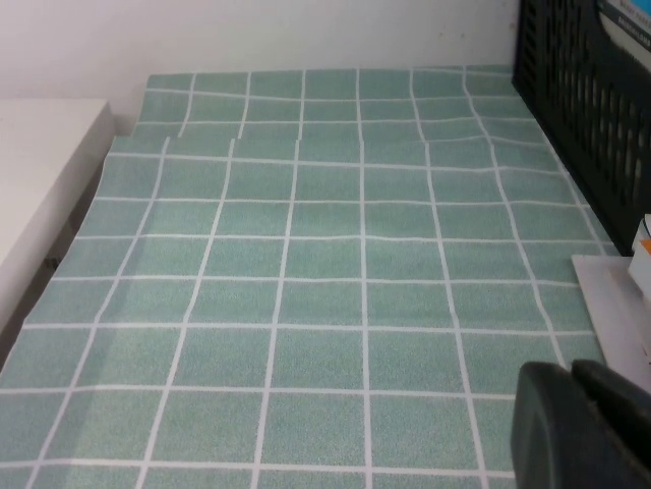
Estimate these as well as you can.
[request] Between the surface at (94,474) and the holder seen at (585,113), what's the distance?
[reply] About 0.363 m
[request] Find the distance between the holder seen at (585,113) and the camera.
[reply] About 0.417 m
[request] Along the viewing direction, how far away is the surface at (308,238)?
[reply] About 0.397 m
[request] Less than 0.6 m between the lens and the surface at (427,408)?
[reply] Yes
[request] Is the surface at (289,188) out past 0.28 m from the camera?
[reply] Yes
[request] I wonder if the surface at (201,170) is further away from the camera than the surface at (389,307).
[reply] Yes
